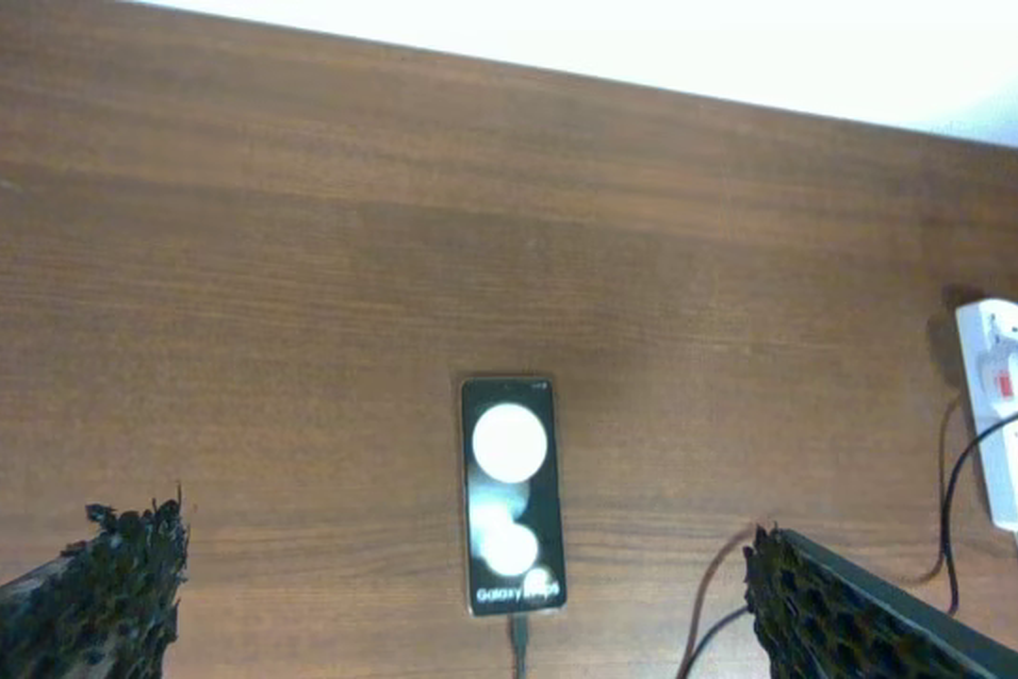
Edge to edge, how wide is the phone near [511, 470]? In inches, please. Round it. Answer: 3 inches
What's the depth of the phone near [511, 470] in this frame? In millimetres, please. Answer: 446 millimetres
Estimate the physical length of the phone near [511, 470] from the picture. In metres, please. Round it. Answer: 0.16 metres
